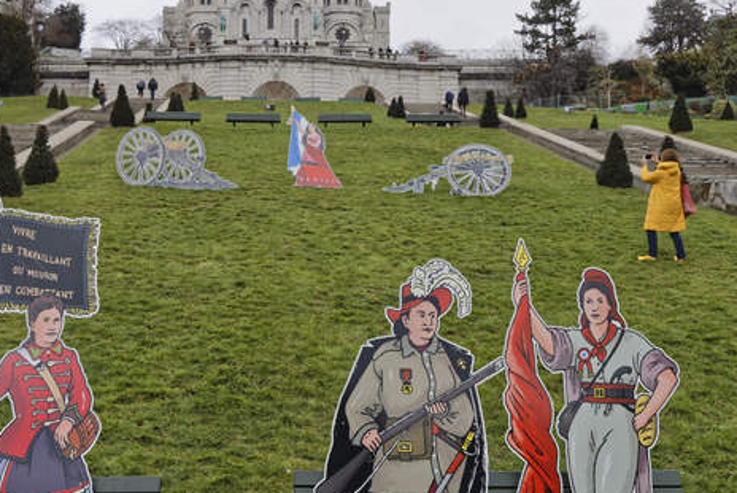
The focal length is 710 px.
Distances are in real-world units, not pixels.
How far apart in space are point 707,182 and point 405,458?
46.0 feet

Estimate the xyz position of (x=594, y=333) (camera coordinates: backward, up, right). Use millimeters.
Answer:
(-4441, -503, 1333)

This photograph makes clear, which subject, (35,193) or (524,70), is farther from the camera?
(524,70)

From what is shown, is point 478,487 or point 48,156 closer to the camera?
point 478,487

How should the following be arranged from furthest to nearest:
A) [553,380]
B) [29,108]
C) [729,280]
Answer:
[29,108] > [729,280] > [553,380]

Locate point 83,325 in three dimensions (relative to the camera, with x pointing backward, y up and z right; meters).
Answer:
(-7.86, -0.90, -3.24)

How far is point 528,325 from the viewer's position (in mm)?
4461

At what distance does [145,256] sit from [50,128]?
1806cm

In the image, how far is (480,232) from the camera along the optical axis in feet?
41.3

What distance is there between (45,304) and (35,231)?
454 millimetres

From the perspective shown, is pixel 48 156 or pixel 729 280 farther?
pixel 48 156

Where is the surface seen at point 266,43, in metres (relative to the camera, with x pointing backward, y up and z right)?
(-50.18, 14.77, -7.46)

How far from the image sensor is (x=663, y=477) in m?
4.72

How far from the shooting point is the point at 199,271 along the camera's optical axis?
32.5 feet

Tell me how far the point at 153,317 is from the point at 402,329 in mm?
4797

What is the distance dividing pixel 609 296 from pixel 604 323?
6.4 inches

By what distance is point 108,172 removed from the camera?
55.7ft

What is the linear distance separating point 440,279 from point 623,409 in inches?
50.6

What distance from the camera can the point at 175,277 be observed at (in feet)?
31.4

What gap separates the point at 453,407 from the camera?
424 cm

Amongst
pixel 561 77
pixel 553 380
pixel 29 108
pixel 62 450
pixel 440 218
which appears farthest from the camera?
pixel 561 77

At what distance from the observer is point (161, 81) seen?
5156 centimetres

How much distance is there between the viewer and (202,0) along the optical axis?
71.9 meters
